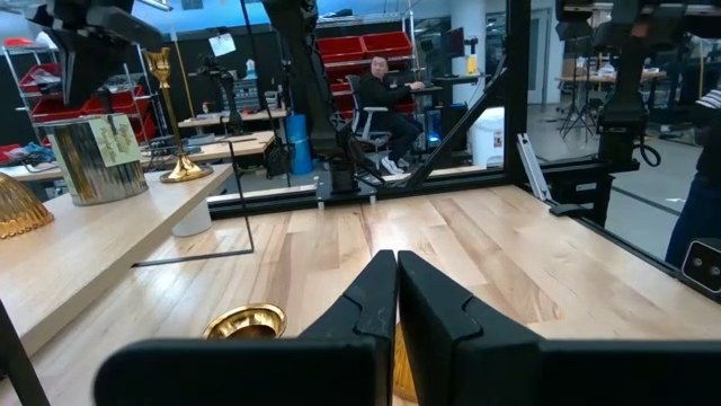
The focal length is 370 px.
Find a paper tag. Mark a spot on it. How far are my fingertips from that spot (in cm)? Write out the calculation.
Where the fingertips would meet: pixel (397, 270), depth ≈ 11.0 cm
Paper tag: pixel (118, 146), depth ≈ 39.5 cm
Ahead = object depth - fingertip depth = 39.5 - 11.0 = 28.5 cm
Right of the fingertips ≈ -27.8 cm
Down from the fingertips ≈ -8.5 cm
Distance = √(ahead² + right² + down²) = √(28.5² + (-27.8)² + (-8.5)²) = 40.7 cm
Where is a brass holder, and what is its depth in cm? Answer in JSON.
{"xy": [188, 170], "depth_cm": 47.7}
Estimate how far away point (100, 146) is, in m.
0.380
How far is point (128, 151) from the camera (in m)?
0.405
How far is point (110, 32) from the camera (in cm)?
34.9
